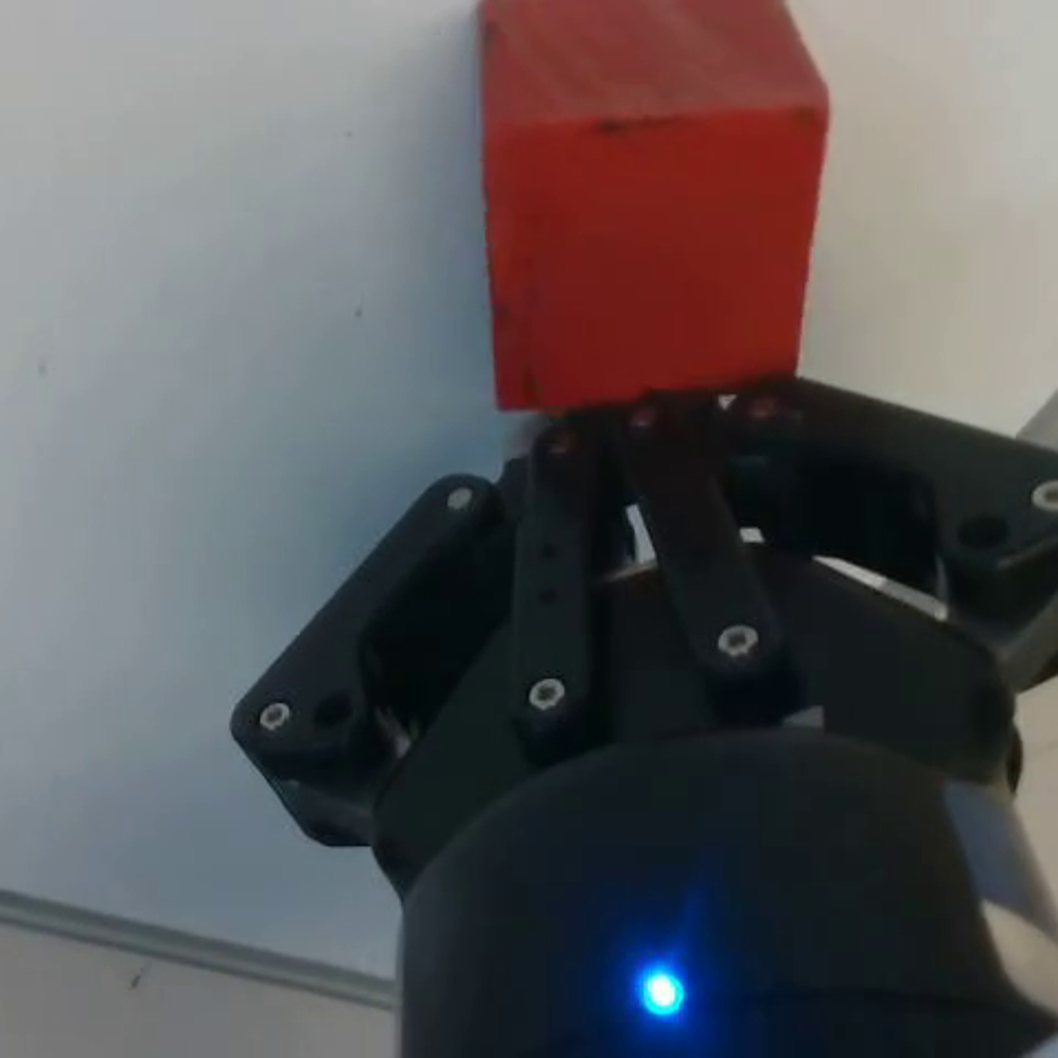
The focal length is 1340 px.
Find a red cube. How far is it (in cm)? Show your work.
Pixel: (646, 195)
Opposite edges: (486, 206), (816, 206)
Size in the image = 816 - 486 = 330 px
True size ≈ 4.4 cm
Distance from the camera = focal length · true size / size in the image = 1340 · 4.4 / 330 = 17.9 cm
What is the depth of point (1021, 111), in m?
0.25
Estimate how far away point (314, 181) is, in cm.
25.9
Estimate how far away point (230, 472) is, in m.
0.31
